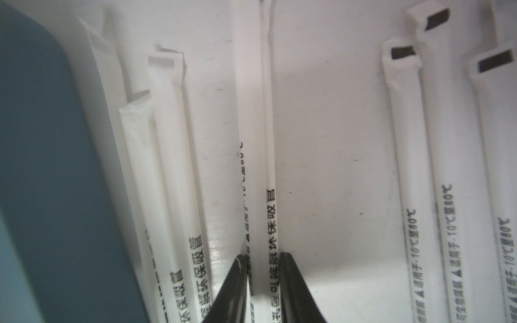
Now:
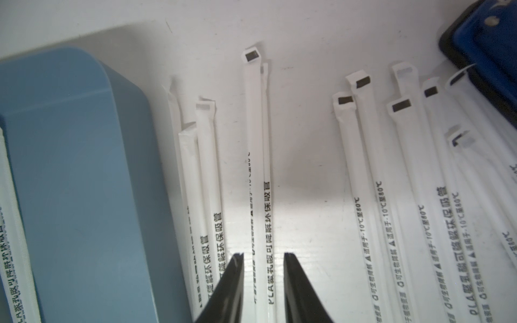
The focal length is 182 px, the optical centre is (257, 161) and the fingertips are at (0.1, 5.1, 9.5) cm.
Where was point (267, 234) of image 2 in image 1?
[272, 267]
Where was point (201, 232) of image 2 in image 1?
[170, 266]
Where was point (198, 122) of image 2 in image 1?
[154, 90]
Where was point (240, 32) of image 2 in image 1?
out of view
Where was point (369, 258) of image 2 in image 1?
[422, 294]
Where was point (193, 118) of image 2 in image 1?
[145, 82]
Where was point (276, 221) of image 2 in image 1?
[286, 247]
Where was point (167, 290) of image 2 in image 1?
out of view
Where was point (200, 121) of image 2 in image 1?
[158, 88]
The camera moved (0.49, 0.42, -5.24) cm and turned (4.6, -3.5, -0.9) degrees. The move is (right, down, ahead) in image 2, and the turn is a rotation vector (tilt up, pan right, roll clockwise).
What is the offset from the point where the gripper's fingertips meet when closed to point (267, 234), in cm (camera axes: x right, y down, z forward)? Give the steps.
In image 1: (272, 267)
Lens distortion: small
Without the rotation = (272, 267) rotated by (-4.6, 3.5, 0.9) degrees = (282, 289)
Disparity in y = 289 - 234 = 55 px
Pixels from centre = 289 - 161 = 128 px
Depth = (focal length * move down - pixels from centre * move ahead) / disparity = (182 * 0.42 - 128 * (-5.24)) / 55 = (76.44 - (-670.72)) / 55 = 747.16 / 55 = 13.6 cm
Right of the camera: about 0.7 cm
Down from the camera: about 5.2 cm
Offset = (right, down, depth) - fingertips = (0.7, 5.2, 13.6) - (0.1, 5.1, 9.5) = (0.6, 0.1, 4.1) cm
Would closing now pinch that exact spot? no
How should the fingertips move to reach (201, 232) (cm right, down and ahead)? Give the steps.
In image 1: (170, 266)
Lens distortion: small
Without the rotation = (170, 266) rotated by (-4.6, 3.5, 0.9) degrees = (178, 282)
Disparity in y = 282 - 232 = 50 px
Pixels from centre = 282 - 161 = 121 px
Depth = (focal length * move down - pixels from centre * move ahead) / disparity = (182 * 0.42 - 121 * (-5.24)) / 50 = (76.44 - (-634.04)) / 50 = 710.48 / 50 = 14.2 cm
Right of the camera: about -4.5 cm
Down from the camera: about 5.2 cm
Offset = (right, down, depth) - fingertips = (-4.5, 5.2, 14.2) - (0.1, 5.1, 9.5) = (-4.6, 0.1, 4.7) cm
Would closing now pinch that exact spot? no
